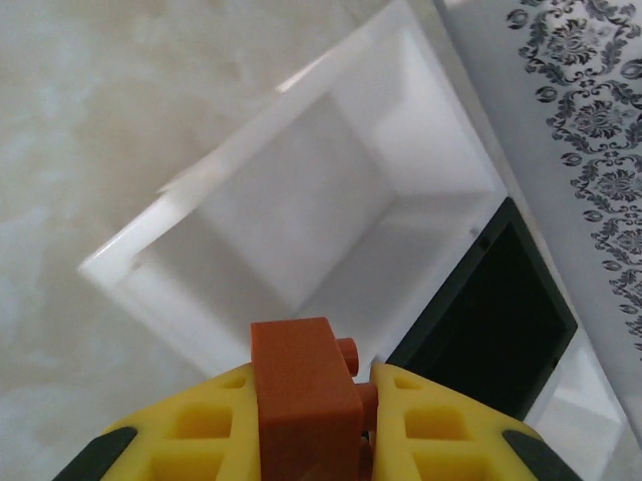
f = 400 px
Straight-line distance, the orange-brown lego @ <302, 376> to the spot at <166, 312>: 11.8 cm.
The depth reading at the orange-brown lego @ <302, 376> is 7.7 cm.
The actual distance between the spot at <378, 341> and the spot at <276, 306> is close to 7.7 cm.
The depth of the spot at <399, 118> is 22.4 cm.
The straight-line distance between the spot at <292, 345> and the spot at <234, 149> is 8.6 cm.
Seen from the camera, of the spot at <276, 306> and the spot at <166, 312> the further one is the spot at <276, 306>.
